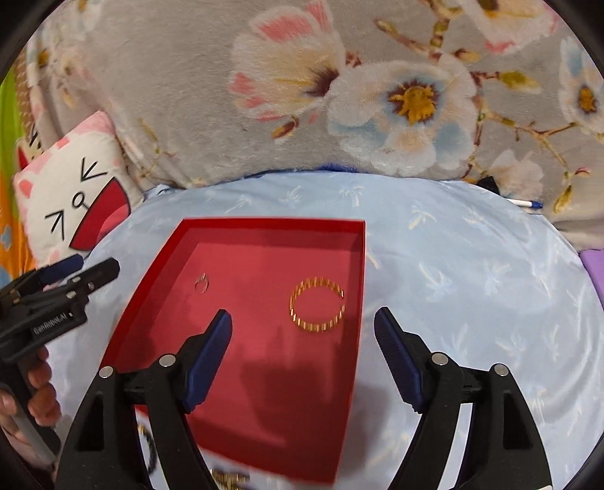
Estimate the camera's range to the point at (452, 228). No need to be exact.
It's 25 centimeters away.

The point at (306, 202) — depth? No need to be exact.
I'd say 32 centimeters.

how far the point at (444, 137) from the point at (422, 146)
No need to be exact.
approx 4 centimeters

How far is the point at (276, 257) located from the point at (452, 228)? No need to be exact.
The distance is about 23 centimeters.

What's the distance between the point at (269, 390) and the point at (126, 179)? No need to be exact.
Around 55 centimeters.

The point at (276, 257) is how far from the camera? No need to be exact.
Roughly 29 centimeters.

